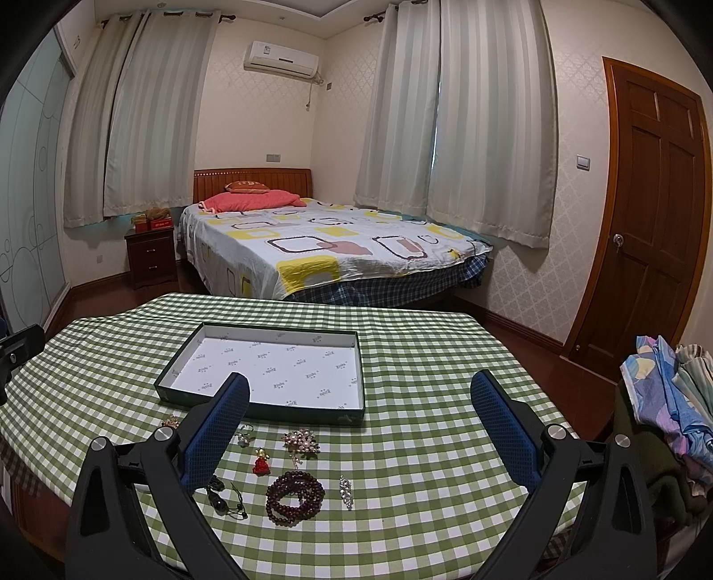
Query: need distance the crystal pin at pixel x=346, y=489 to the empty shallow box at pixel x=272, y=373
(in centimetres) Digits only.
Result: 25.2
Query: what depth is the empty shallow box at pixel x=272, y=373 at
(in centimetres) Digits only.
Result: 45.3
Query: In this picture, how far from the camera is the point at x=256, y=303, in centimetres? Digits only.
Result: 74.3
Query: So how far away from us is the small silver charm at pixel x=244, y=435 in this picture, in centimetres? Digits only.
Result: 31.3
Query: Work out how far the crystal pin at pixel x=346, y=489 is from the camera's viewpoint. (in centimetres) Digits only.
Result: 26.4
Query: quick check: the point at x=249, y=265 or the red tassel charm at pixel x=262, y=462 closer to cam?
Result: red tassel charm at pixel x=262, y=462
